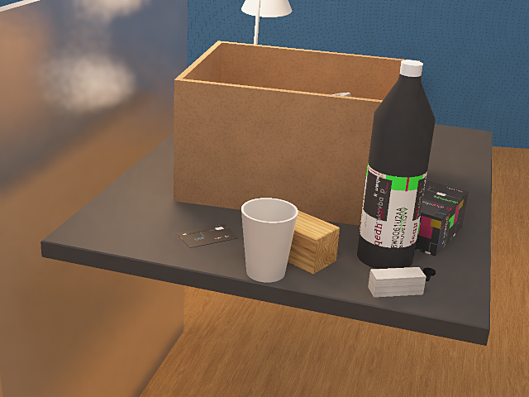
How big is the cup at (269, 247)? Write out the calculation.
Physical size ≈ 12.2 cm
Edge pixels: (269, 198), (269, 281)
Size in the image = 281 - 198 = 83 px
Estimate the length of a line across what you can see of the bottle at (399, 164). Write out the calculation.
Physical size ≈ 8.6 cm
Edge pixels: (369, 161), (428, 168)
Size in the image = sqrt((428 - 369)^2 + (168 - 161)^2) = 59 px
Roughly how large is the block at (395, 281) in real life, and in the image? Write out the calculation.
Physical size ≈ 8.0 cm
Edge pixels: (368, 283), (425, 280)
Size in the image = sqrt((425 - 368)^2 + (283 - 280)^2) = 57 px
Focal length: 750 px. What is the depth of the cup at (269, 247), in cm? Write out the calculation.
Depth = focal length * physical size / size in the image = 750 * 12.2 / 83 = 110.2 cm
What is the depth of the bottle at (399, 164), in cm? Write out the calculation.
Depth = focal length * physical size / size in the image = 750 * 8.6 / 59 = 109.3 cm
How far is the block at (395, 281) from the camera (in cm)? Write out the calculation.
Depth = focal length * physical size / size in the image = 750 * 8.0 / 57 = 105.3 cm
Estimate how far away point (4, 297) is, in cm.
126.9
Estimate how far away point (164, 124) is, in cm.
184.9
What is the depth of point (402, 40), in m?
3.718
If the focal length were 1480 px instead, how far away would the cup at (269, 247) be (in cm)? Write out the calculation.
Depth = focal length * physical size / size in the image = 1480 * 12.2 / 83 = 217.5 cm
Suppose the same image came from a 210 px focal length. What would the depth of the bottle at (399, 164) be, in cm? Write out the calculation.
Depth = focal length * physical size / size in the image = 210 * 8.6 / 59 = 30.6 cm
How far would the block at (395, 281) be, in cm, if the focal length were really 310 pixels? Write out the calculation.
Depth = focal length * physical size / size in the image = 310 * 8.0 / 57 = 43.5 cm
